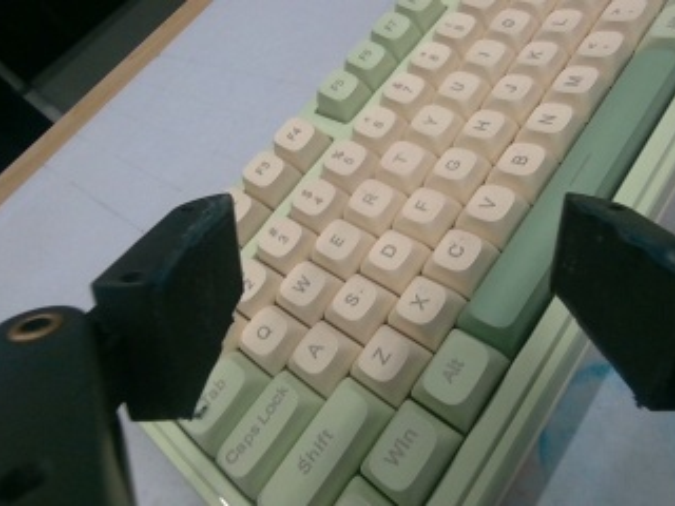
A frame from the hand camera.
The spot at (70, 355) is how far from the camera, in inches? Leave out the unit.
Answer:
2.7
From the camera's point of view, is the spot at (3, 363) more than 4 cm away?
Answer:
yep
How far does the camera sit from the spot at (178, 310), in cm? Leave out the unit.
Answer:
8.3
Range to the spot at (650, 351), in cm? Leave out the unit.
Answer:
7.9
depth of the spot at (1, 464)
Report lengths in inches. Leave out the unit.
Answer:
2.1
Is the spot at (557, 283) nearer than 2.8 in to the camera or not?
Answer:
nope
